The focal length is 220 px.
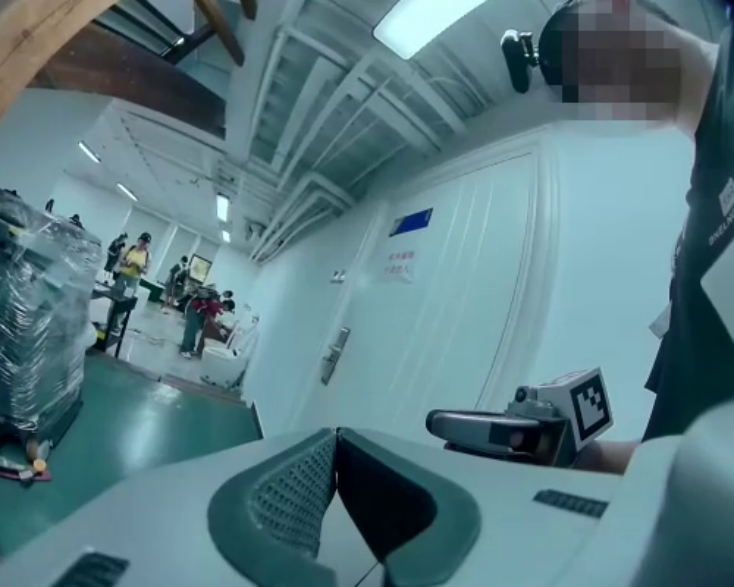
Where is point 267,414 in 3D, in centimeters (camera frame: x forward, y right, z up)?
(158.4, -82.4, -102.2)

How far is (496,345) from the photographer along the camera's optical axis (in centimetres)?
61.2

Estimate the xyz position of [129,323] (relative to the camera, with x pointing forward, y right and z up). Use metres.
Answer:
(2.679, -4.259, -0.416)

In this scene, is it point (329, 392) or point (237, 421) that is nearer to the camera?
point (329, 392)

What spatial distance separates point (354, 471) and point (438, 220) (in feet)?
3.727

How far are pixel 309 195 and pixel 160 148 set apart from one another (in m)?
2.686

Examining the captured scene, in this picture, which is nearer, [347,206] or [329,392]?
[329,392]

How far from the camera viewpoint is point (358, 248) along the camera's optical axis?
1.598m

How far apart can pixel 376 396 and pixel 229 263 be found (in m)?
5.175

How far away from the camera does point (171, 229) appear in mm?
4063

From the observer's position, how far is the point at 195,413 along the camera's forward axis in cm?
139.1

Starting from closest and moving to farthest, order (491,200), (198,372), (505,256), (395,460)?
1. (395,460)
2. (505,256)
3. (491,200)
4. (198,372)

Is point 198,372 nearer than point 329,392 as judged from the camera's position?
No

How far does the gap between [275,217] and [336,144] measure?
65.60 inches

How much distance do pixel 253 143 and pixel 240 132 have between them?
35.4 cm

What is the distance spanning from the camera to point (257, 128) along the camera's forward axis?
1833 mm

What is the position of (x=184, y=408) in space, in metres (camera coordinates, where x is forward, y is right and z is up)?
(1.354, -1.545, -0.962)

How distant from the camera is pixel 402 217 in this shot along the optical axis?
52.58 inches

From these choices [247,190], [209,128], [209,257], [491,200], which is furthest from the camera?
[209,257]

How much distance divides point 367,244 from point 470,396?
1141mm

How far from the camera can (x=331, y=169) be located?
2.136 metres

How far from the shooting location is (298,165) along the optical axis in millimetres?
2213

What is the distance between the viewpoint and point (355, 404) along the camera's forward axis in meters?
0.920
